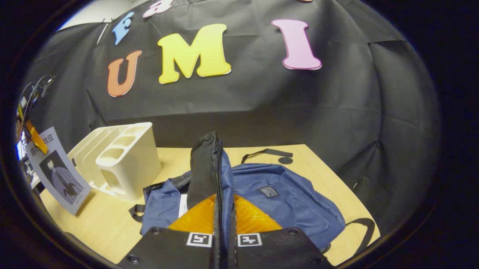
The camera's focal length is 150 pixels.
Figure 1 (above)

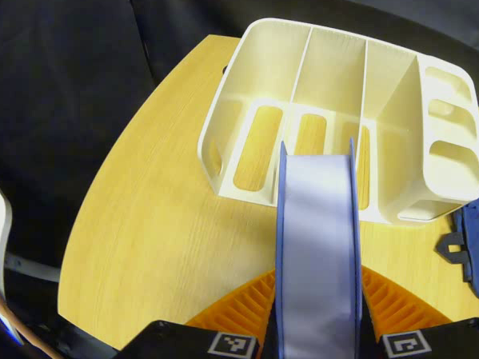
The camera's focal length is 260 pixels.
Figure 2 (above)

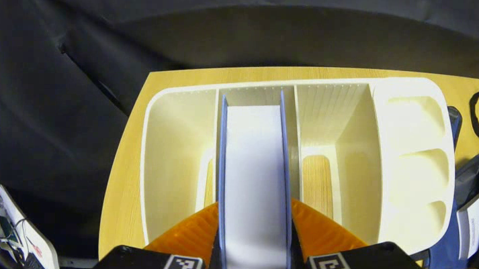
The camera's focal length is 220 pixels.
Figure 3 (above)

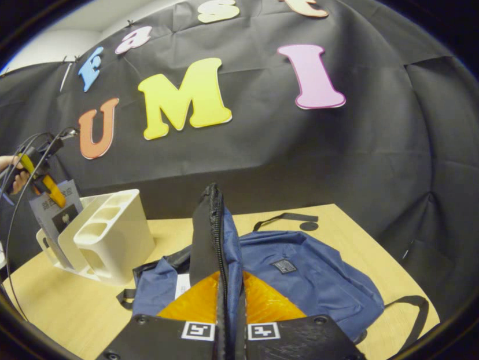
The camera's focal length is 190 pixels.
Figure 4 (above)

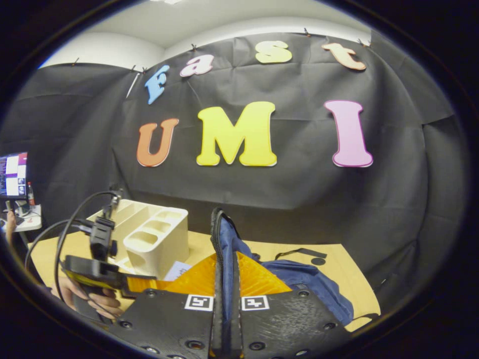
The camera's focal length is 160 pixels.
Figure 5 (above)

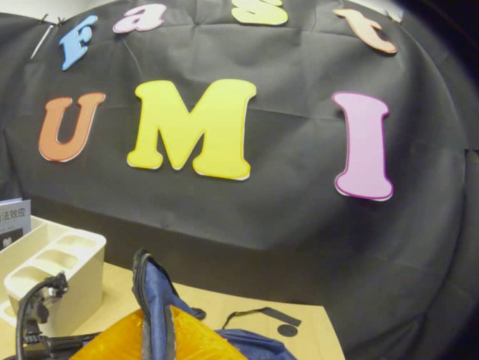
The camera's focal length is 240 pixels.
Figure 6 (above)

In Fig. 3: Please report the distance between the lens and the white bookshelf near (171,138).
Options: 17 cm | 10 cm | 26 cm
26 cm
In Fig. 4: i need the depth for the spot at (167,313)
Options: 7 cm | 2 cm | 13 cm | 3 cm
7 cm
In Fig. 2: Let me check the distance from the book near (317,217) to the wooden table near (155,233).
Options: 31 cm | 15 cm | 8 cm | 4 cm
31 cm
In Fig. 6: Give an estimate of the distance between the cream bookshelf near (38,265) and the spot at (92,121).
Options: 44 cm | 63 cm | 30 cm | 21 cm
63 cm
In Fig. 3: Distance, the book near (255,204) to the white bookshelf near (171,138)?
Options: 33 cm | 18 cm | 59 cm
18 cm
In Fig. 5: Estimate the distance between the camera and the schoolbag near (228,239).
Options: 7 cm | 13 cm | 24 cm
13 cm
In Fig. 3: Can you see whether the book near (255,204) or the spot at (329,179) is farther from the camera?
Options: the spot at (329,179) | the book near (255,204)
the spot at (329,179)
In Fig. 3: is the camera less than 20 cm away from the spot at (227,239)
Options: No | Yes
Yes
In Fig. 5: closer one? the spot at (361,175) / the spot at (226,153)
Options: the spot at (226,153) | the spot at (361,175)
the spot at (361,175)
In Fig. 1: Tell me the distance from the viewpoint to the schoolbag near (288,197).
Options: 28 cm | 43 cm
28 cm
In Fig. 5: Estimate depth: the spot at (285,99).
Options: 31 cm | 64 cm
64 cm
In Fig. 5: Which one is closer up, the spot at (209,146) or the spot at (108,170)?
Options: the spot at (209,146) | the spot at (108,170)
the spot at (209,146)
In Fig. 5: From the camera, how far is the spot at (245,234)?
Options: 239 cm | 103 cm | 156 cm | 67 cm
67 cm
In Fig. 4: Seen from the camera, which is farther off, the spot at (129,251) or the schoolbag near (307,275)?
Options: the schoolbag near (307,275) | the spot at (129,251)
the spot at (129,251)
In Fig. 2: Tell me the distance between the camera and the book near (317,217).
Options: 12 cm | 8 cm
12 cm
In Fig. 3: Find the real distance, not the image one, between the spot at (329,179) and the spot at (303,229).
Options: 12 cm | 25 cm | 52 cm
25 cm
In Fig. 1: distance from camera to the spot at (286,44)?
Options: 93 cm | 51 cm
51 cm
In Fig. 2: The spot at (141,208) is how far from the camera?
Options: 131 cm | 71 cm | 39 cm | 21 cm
39 cm
